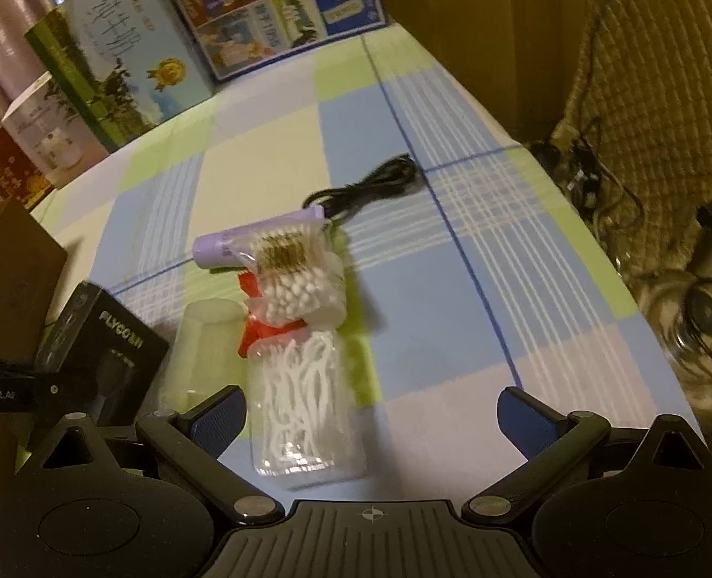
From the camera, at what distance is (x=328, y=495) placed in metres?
0.198

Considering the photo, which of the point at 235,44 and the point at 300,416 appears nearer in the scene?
the point at 300,416

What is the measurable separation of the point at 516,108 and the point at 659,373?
0.785 m

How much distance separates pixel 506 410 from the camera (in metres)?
0.117

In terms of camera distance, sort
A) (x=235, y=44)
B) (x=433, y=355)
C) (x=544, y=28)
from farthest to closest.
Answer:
(x=544, y=28), (x=235, y=44), (x=433, y=355)

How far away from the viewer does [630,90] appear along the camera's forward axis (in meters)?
0.522

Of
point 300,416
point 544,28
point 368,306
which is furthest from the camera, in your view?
point 544,28

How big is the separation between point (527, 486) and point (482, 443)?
0.143m

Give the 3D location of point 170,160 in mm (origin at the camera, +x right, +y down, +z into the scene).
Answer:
(-239, -165, 458)

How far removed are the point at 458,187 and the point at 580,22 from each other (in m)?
0.715

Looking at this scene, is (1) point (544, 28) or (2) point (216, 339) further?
(1) point (544, 28)

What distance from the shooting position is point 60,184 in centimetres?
54.8

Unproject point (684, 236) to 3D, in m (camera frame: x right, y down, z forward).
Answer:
(0.540, -0.088, 0.495)

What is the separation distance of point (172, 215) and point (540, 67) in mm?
784

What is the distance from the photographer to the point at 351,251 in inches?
11.47

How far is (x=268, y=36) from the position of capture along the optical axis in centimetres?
50.0

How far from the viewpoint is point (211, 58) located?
510 mm

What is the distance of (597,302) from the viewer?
0.213 metres

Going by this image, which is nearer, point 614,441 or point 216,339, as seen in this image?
point 614,441

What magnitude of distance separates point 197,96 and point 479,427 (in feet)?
1.885

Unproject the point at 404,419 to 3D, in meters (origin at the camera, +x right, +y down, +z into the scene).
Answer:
(0.026, 0.072, 0.212)

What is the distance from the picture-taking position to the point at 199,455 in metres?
0.072

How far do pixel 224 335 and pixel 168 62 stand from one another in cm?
44.0
